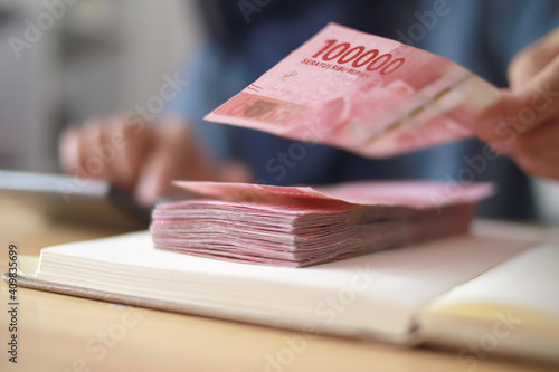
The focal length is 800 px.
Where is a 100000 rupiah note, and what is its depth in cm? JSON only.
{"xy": [362, 95], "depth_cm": 31.8}
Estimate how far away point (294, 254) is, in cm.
27.8
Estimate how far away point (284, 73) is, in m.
0.277
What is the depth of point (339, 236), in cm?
29.5
